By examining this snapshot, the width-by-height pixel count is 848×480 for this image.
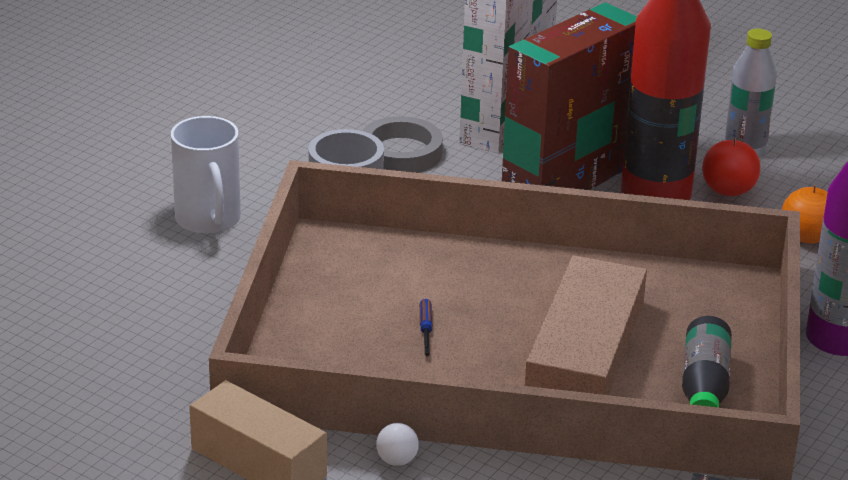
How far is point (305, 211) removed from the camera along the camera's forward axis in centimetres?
243.7

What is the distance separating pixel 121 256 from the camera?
2372mm

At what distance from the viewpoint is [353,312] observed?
228.4 centimetres

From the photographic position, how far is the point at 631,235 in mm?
2385

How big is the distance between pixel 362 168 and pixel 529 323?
0.955 ft

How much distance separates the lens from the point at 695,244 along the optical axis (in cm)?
237.8

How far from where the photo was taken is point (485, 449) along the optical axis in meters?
2.09

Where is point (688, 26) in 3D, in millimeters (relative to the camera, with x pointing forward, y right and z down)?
(2357, 306, -247)

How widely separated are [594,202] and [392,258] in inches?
9.60

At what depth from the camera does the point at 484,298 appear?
231.3 cm

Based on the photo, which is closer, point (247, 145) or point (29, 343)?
point (29, 343)

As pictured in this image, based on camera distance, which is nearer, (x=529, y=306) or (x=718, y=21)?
(x=529, y=306)

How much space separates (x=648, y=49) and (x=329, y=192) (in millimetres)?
411

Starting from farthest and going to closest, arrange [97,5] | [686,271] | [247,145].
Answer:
[97,5] → [247,145] → [686,271]

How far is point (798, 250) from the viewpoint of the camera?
2.28 meters

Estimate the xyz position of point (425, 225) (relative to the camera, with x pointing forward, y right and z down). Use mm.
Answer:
(2422, 2, -17)

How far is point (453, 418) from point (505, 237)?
1.272 ft
